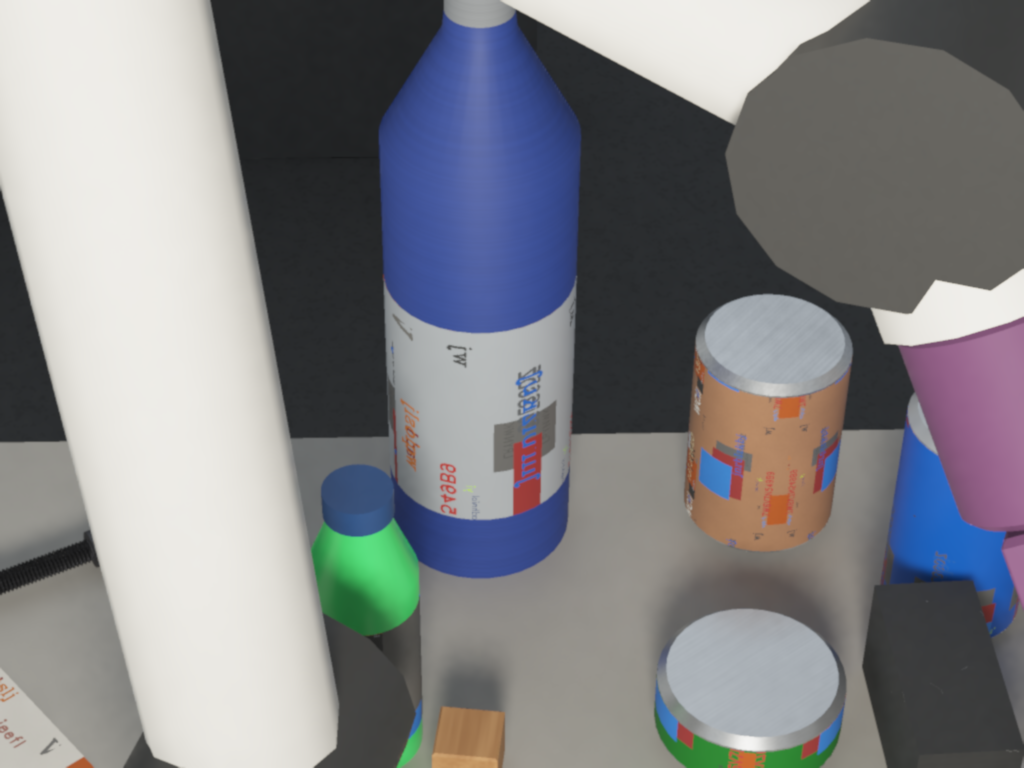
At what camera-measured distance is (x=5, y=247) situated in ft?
8.499

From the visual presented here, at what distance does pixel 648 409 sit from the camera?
2.398m

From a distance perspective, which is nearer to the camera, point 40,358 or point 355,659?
point 355,659

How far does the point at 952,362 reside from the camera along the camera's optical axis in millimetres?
713

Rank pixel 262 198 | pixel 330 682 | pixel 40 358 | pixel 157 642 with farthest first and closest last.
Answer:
pixel 262 198 > pixel 40 358 > pixel 330 682 > pixel 157 642

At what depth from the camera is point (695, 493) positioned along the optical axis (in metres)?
1.162

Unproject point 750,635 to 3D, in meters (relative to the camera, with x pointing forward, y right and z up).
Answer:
(1.075, 0.108, -0.114)

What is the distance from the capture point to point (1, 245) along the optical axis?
8.508 feet

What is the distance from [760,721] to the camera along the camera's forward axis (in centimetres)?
103.7

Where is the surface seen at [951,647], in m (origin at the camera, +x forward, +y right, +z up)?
(1.044, 0.194, -0.116)

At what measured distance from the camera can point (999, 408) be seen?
0.711 meters

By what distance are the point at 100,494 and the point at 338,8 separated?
1.857 metres

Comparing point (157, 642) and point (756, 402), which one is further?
point (756, 402)

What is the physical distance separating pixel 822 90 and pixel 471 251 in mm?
365

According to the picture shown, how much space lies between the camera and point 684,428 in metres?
2.376

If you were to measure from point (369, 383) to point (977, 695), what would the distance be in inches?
57.10

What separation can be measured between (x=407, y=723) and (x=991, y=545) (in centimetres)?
29.8
